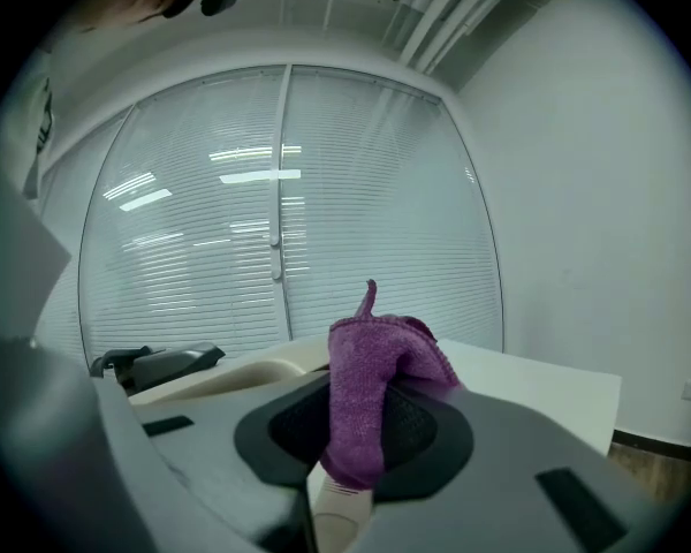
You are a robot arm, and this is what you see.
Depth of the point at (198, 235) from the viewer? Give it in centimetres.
50.7 centimetres

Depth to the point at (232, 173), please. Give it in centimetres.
55.2 centimetres

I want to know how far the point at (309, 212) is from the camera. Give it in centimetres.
60.9 centimetres

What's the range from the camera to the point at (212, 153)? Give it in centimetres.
54.1 centimetres

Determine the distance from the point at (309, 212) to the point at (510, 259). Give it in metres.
1.060 metres

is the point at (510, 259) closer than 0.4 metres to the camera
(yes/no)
No

